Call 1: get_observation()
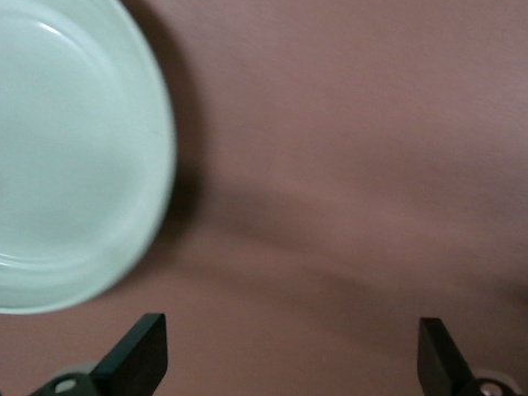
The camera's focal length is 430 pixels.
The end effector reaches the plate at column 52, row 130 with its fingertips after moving 13.7 centimetres to the left, 8.2 centimetres up and 7.7 centimetres forward.
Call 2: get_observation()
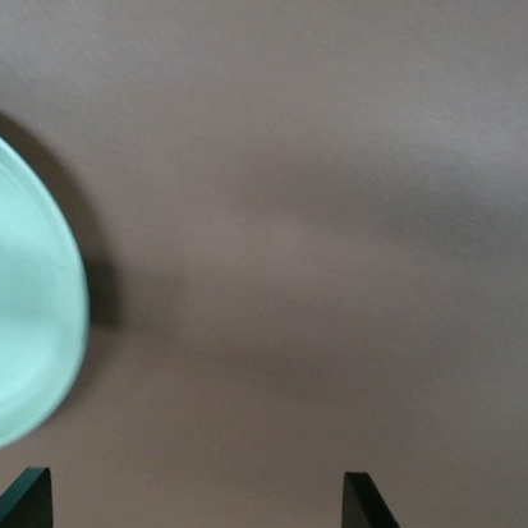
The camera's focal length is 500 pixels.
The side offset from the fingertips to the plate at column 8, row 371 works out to 11.5 centimetres to the left.
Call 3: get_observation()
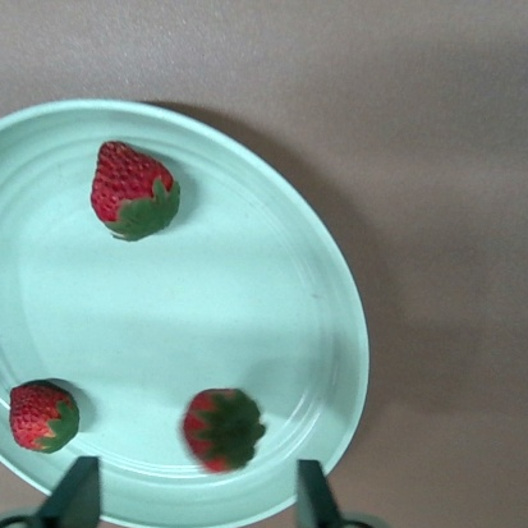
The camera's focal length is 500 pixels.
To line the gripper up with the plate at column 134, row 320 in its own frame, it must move 5.3 centimetres up.
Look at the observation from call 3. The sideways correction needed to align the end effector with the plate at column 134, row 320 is 3.2 centimetres to the left.
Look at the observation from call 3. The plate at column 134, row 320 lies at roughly 22.4 centimetres from the camera.
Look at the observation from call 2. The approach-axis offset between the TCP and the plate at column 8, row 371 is 11.7 centimetres.
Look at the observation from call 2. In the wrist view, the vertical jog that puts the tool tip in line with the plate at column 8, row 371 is 1.9 centimetres up.
